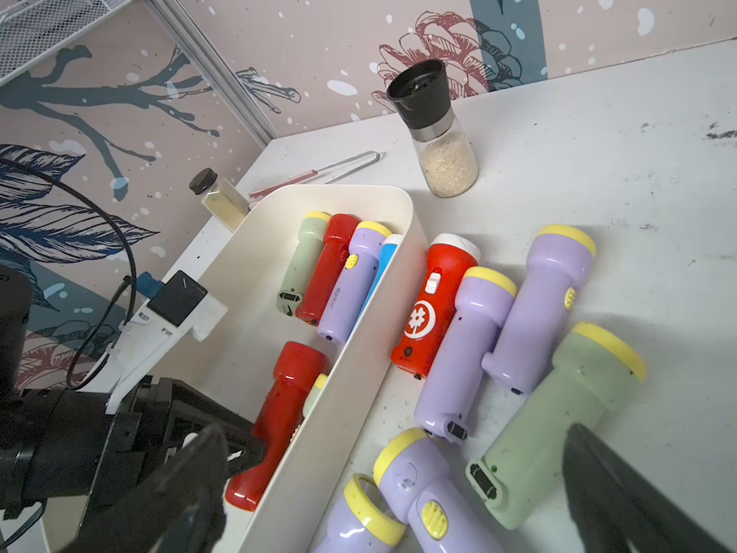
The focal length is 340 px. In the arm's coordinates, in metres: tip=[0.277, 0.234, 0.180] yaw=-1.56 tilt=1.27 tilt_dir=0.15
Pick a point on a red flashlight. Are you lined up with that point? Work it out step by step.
Red flashlight: at (453, 253)
Going straight down, the gripper lands at: (498, 521)
Error right in the image ~ 0.000 m
Error up in the image ~ 0.174 m
Image right, in the arm's axes = (cos(yaw), sin(yaw)) = (cos(-1.56), sin(-1.56)) = (0.011, -1.000)
Image up, in the arm's axes = (-sin(yaw), cos(yaw)) = (1.000, 0.011)
Move = error right * image right + error up * image up = 0.000 * (0.011, -1.000) + 0.174 * (1.000, 0.011) = (0.174, 0.002) m
Target = tip + move = (0.277, 0.234) + (0.174, 0.002) = (0.451, 0.236) m
Length of the move = sqrt(0.174**2 + 0.002**2) = 0.174 m
Lined up (within 0.02 m)? 0.174 >= 0.02, so no
